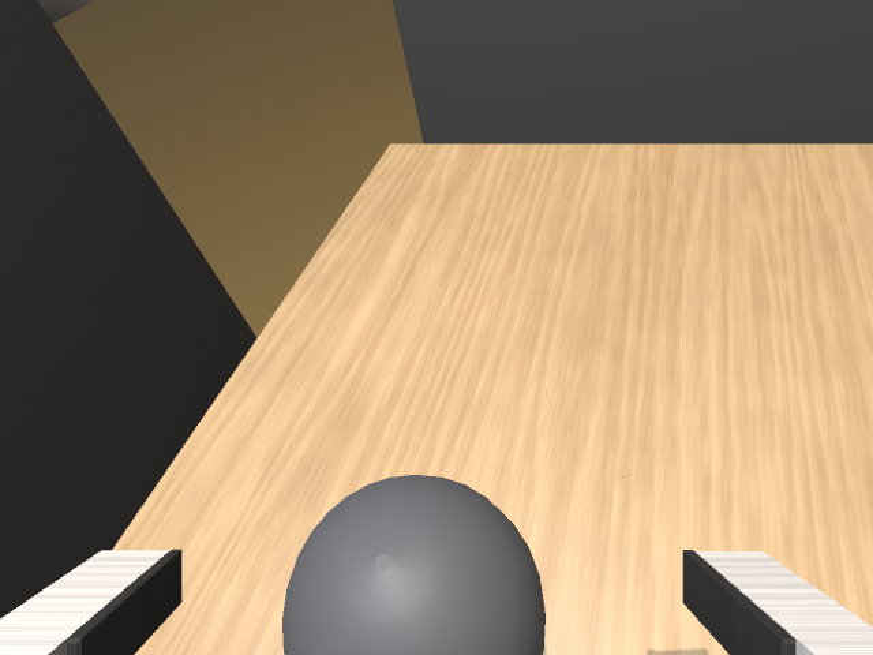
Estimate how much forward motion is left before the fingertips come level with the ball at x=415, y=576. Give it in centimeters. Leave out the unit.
0.7

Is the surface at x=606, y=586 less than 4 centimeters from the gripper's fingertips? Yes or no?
No.

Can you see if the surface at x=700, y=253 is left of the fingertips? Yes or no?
No.

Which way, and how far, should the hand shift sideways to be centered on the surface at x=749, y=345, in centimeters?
right: 12.6

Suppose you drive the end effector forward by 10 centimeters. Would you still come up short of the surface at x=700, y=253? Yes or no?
Yes.

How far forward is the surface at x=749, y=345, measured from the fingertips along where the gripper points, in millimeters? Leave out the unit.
107

